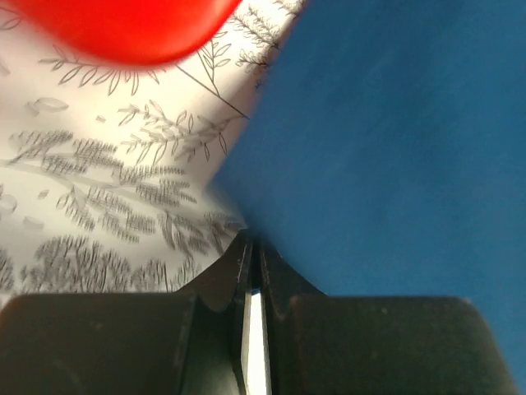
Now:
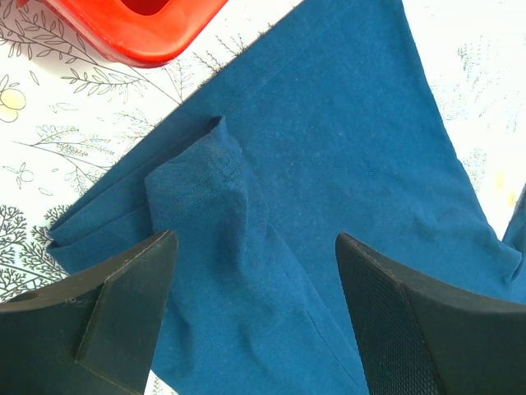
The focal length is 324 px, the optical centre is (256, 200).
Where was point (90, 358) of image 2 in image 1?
on the gripper
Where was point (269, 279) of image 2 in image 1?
hidden
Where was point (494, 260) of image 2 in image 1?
out of view
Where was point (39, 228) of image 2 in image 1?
[30, 270]
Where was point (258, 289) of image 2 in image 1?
hidden
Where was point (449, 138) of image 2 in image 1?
out of view
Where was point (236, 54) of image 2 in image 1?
[291, 11]
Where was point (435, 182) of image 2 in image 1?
out of view
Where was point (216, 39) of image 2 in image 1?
out of view
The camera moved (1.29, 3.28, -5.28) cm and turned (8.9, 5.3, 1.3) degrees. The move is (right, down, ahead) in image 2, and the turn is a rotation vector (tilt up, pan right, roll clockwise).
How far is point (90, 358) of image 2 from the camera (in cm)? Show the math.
Same point in image 1: it moves with the camera, so can't triangulate
Estimated depth ~ 7.5 cm
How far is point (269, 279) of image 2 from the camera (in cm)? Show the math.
Same point in image 1: hidden, so can't triangulate
Estimated depth ~ 20.1 cm
